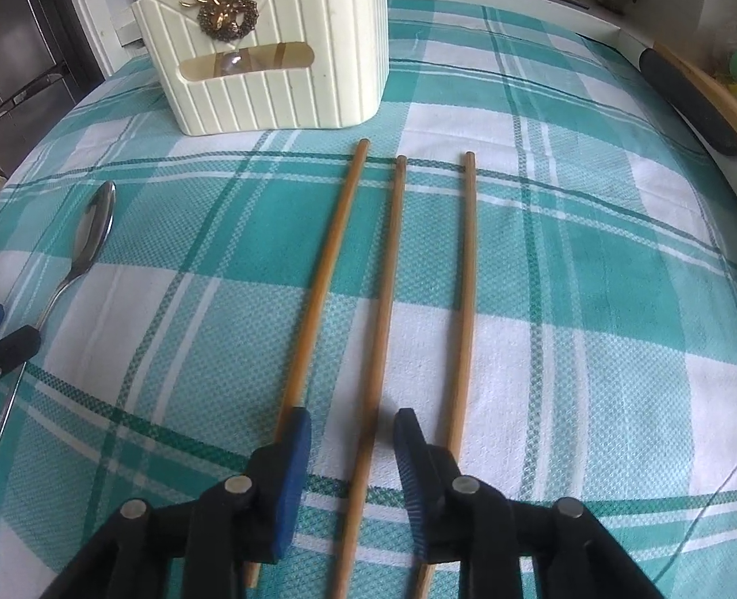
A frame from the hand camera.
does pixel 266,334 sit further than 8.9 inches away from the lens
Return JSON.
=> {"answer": false}
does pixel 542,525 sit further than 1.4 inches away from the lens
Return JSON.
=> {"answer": true}
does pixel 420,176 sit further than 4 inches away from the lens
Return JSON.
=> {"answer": true}
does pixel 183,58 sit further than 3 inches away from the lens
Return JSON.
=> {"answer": true}
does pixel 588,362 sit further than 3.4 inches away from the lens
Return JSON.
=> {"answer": true}
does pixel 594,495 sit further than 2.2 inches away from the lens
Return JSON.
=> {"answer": true}
